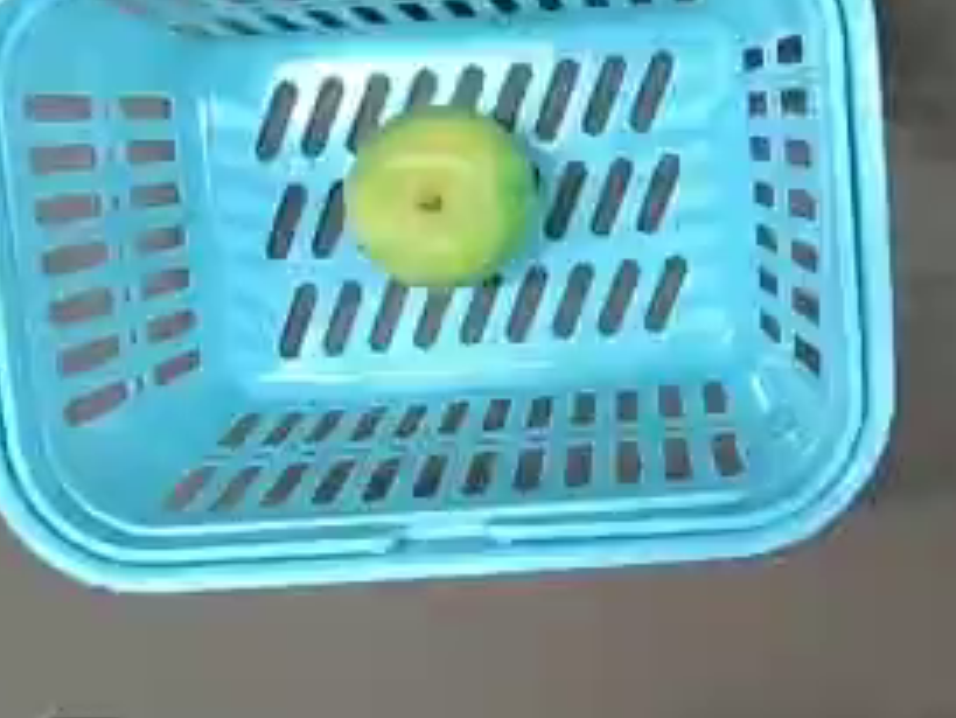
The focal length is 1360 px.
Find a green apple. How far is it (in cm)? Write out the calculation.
Pixel: (442, 197)
Edge pixels: (376, 264), (507, 133)
Size in pixels = √((507 - 376)² + (264 - 133)²) = 185 px
Physical size ≈ 7.8 cm
Depth = focal length · physical size / size in pixels = 1360 · 7.8 / 185 = 57.3 cm
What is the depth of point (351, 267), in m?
0.64
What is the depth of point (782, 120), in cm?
53.4
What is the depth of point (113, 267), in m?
0.55
